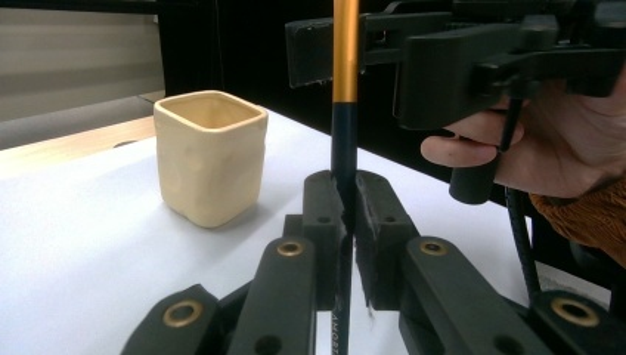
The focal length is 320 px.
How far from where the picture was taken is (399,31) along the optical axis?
0.494 ft

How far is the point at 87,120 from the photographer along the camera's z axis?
1.444 metres

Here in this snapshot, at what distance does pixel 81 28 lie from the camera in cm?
127.8

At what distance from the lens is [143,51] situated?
1524mm

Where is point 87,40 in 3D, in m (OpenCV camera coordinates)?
(-0.929, -0.564, 1.308)

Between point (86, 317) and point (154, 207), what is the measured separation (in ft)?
0.416

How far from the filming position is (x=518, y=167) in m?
0.198

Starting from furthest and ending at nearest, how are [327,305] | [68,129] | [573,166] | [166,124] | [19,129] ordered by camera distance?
[68,129] > [19,129] > [166,124] > [573,166] > [327,305]

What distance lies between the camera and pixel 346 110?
0.087 meters

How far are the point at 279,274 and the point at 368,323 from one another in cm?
23.1

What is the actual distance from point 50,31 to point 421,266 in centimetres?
162.7

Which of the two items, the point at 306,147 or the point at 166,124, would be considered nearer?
the point at 166,124

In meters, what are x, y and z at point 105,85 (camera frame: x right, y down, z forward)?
(-0.934, -0.417, 1.429)

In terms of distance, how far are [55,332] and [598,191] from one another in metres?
0.358

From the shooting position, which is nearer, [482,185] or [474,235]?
[482,185]

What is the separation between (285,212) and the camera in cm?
36.5

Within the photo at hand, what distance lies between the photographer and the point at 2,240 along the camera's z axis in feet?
0.873

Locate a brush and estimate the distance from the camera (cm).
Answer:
[344,133], 8.8 cm
